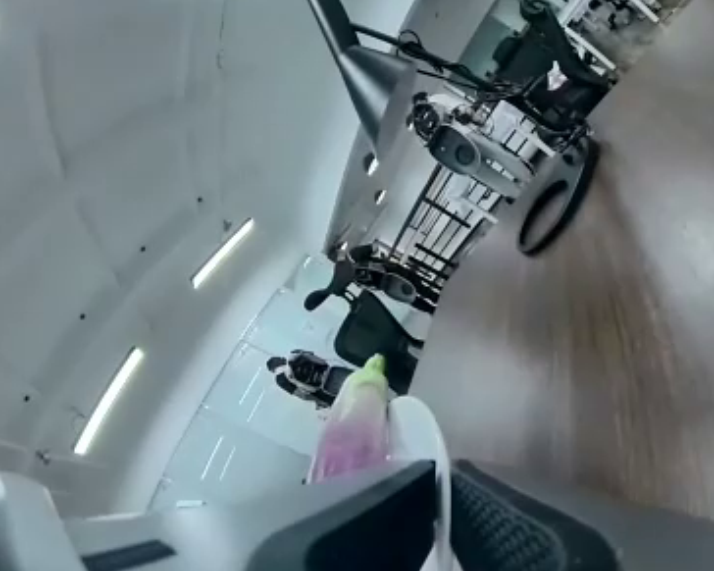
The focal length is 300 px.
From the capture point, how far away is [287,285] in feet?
16.293

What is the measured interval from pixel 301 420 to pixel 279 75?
4.411 metres

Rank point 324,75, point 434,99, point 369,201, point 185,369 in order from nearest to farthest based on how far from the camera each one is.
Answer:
point 434,99 → point 324,75 → point 185,369 → point 369,201

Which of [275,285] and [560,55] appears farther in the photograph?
[275,285]

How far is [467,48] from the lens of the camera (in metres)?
3.497

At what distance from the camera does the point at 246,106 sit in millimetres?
3613

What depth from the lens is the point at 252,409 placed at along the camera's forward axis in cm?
404.0

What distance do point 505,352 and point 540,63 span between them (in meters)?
2.965

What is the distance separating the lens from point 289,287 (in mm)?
4964

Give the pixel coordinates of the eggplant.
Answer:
(348,426)

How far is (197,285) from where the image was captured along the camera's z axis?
3732mm

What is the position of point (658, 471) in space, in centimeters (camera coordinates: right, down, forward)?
(15.5, 10.0, 8.6)

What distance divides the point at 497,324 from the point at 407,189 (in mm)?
4465

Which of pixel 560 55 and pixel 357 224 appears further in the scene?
pixel 357 224

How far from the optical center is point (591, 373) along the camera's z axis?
0.176 m

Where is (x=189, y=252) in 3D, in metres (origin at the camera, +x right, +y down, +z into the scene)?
(-2.482, -0.513, 4.430)

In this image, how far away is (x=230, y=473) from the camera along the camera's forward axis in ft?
11.783

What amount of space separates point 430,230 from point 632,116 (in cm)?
403.0
